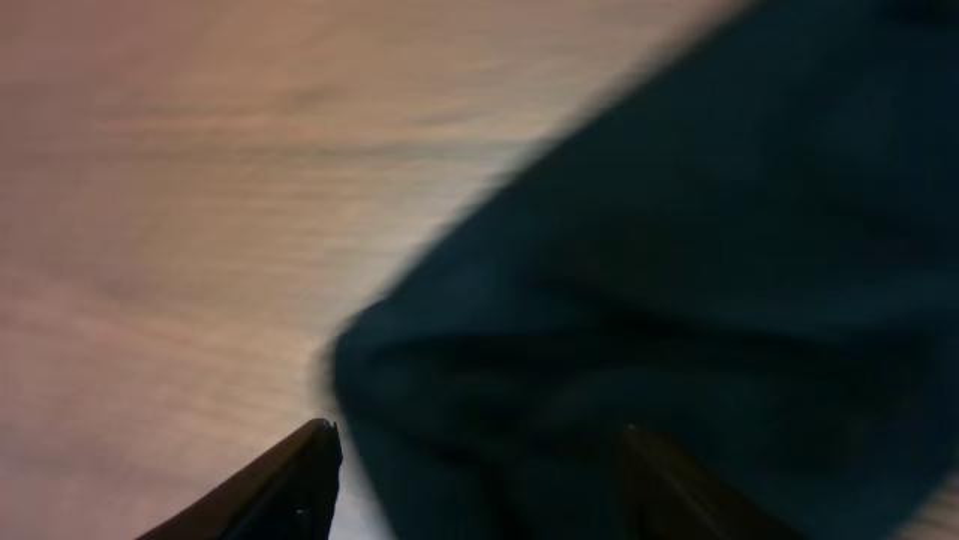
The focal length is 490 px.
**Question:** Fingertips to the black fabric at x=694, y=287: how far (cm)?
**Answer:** 16.1

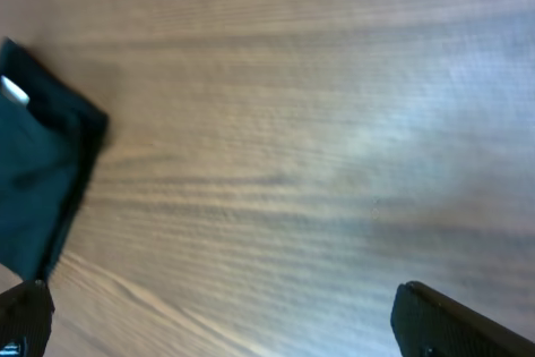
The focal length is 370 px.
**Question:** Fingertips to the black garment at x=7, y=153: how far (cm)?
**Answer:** 31.6

